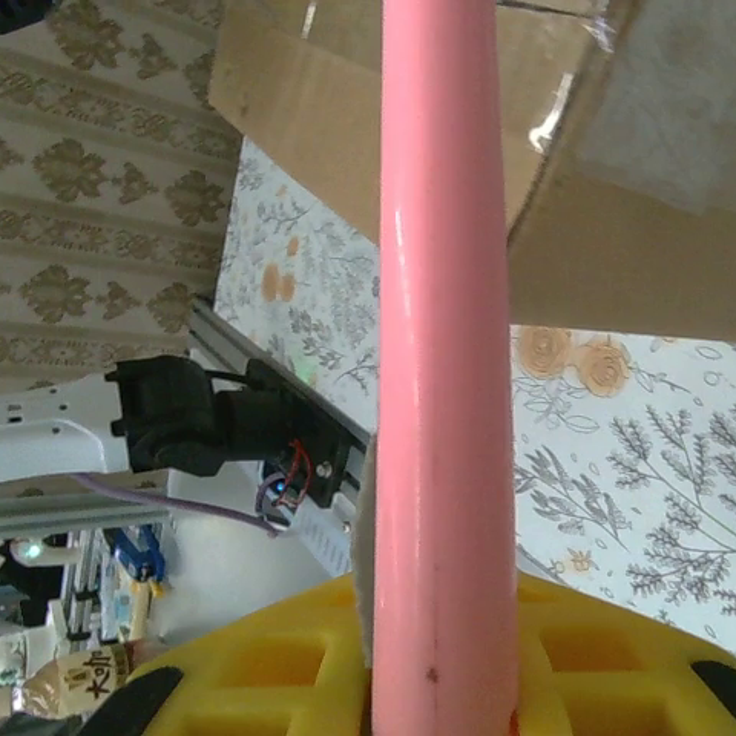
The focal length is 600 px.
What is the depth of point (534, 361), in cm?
33.8
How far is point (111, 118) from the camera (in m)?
0.666
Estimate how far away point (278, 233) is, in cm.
60.0
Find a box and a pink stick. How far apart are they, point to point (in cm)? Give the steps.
Box: pixel (693, 144), depth ≈ 14.8 cm
Pink stick: pixel (445, 678), depth ≈ 5.2 cm
Difference across the image ≈ 10.5 cm
Depth difference = 14.8 − 5.2 = 9.6 cm
Total distance = √(difference across the image² + depth difference²) = √(10.5² + 9.6²) = 14.2 cm
